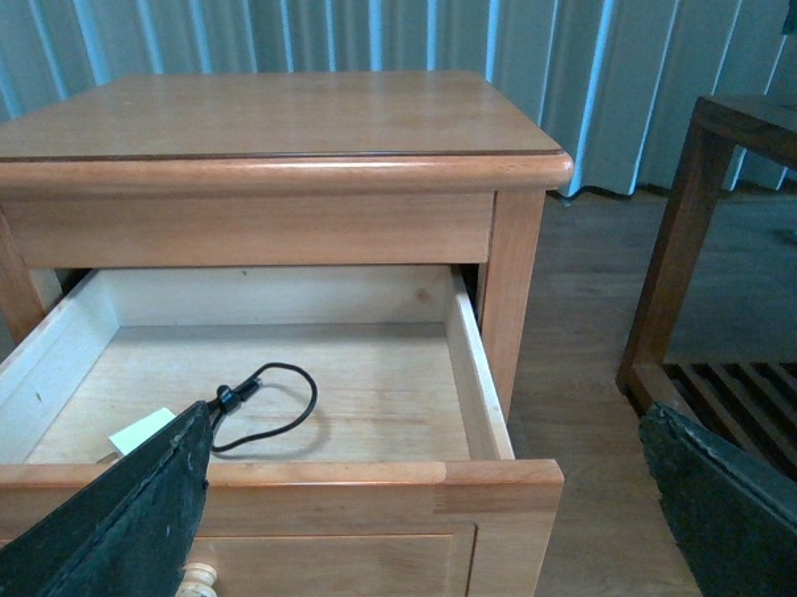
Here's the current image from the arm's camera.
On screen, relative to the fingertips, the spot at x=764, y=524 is lower.
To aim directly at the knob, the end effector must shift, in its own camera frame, down.
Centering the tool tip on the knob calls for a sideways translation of 10.1cm to the left.
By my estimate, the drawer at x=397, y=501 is 25.3cm from the camera.
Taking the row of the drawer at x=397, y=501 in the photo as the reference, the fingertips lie above it.
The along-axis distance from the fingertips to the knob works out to 8.4cm.
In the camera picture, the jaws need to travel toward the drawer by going down.
